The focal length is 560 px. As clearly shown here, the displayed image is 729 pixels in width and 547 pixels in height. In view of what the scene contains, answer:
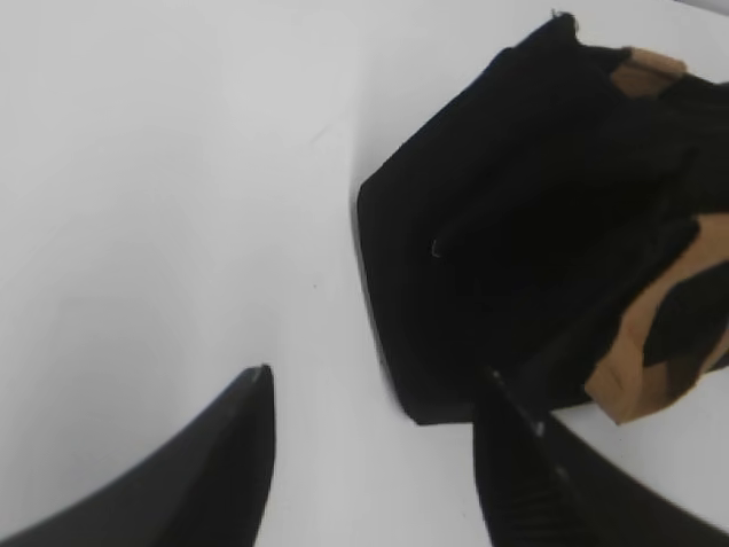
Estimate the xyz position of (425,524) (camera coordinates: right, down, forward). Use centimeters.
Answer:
(2.7, 11.1, 25.4)

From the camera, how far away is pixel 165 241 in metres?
0.27

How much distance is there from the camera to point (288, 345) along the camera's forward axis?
26.7 centimetres

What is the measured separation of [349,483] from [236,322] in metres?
0.09

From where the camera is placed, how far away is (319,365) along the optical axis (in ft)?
0.89

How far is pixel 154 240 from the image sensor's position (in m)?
0.27

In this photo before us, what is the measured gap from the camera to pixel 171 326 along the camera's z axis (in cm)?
25.2

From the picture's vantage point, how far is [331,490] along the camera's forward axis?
0.814 feet

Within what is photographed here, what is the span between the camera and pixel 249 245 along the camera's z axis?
10.92 inches

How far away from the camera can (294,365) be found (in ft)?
0.87

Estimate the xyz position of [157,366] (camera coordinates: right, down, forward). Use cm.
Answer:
(-8.9, 4.0, 24.4)

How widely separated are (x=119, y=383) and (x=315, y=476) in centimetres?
9.2

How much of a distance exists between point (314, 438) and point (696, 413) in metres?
0.24

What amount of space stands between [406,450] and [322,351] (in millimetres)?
61

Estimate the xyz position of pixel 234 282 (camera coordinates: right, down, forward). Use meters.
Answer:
(-0.062, 0.004, 0.268)

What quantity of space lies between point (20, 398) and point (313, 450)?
0.393ft

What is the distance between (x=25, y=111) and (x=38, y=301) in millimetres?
99

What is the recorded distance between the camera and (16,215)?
0.828 ft
